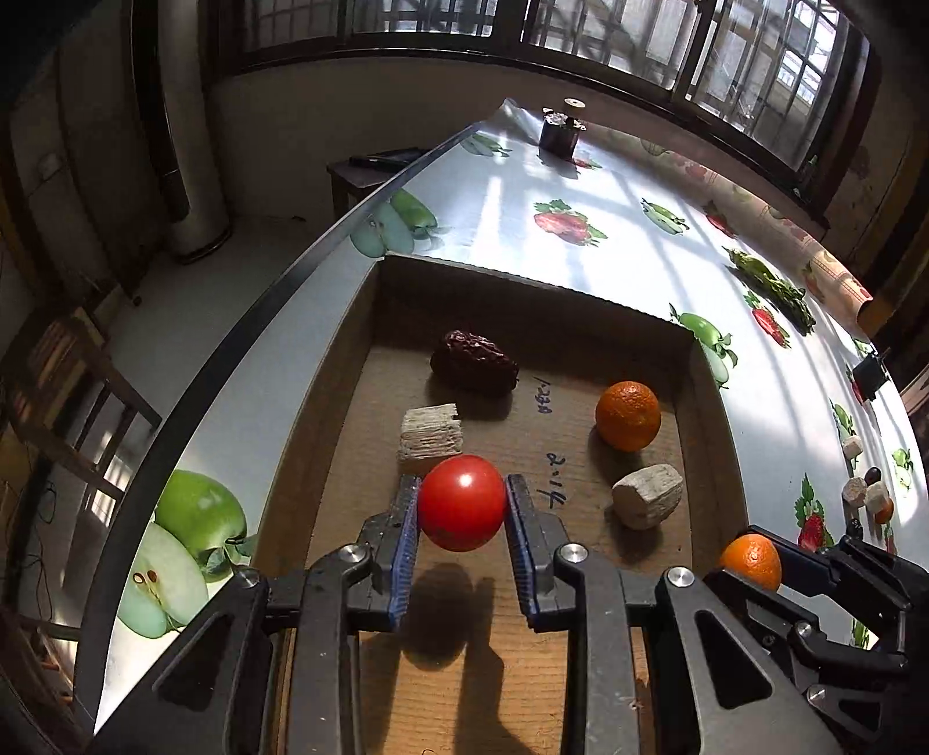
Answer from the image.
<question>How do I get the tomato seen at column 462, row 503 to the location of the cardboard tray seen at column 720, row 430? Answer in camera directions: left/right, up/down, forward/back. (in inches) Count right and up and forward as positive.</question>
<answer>[+5.6, +0.3, +2.6]</answer>
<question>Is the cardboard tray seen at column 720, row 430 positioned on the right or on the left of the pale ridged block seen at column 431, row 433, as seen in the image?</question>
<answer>right</answer>
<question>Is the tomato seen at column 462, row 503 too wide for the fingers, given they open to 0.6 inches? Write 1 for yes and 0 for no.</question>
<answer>1</answer>
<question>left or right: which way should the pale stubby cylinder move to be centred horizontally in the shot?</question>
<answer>left</answer>
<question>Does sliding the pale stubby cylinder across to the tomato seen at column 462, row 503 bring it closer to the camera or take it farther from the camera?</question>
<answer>closer</answer>
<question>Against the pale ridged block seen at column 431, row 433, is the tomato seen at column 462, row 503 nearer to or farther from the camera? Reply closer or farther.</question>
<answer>closer</answer>
